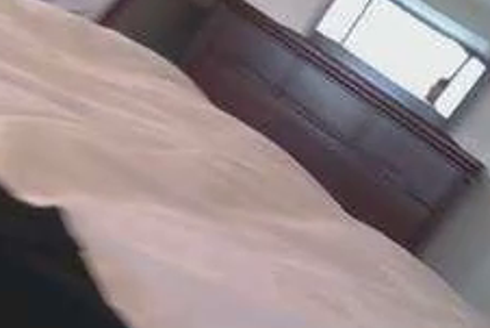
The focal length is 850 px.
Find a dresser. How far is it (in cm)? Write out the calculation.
Position in the image: (387, 164)
Edge pixels: (197, 36), (450, 209)
Span in pixels = sqrt((450 - 197)^2 + (209 - 36)^2) = 306 px
Real span: about 108.9 cm
Distance from the camera = focal length * real span / span in pixels = 850 * 108.9 / 306 = 302.5 cm
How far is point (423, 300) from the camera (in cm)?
104.6
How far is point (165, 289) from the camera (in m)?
0.489
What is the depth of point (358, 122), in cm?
290.2
